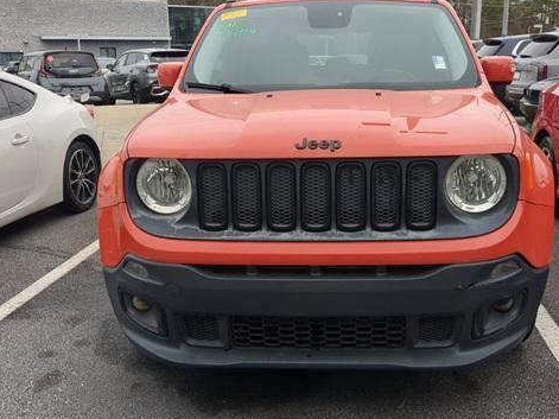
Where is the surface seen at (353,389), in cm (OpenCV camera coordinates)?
(34, 83, 292)

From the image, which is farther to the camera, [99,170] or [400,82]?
[99,170]

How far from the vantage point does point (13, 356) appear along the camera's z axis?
11.1 ft

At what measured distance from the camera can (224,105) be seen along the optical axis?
3.08 meters

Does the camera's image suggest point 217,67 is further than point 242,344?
Yes

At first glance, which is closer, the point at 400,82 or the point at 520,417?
the point at 520,417

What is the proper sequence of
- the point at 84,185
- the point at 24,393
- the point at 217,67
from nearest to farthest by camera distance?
the point at 24,393
the point at 217,67
the point at 84,185

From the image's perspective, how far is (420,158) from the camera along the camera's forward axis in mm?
2398

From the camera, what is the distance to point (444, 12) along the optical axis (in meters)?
3.95

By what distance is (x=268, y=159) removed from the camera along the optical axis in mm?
2443

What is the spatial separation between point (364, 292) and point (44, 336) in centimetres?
205

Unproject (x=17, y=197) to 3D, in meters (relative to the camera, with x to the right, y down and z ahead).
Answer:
(-2.03, -0.09, 5.06)

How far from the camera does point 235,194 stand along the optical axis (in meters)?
2.49

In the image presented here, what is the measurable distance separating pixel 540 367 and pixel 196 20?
5718 cm

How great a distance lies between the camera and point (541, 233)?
97.1 inches

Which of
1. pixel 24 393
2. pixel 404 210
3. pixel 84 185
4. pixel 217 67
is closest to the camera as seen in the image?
pixel 404 210

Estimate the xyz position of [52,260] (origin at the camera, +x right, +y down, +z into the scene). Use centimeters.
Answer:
(-167, 38, 482)

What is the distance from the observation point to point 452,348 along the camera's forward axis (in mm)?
2478

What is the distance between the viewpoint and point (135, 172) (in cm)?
263

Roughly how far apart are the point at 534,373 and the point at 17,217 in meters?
3.98

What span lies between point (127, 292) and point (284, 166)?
0.84 meters

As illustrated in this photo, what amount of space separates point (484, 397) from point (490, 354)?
433mm

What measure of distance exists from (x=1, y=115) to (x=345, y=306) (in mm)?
3764
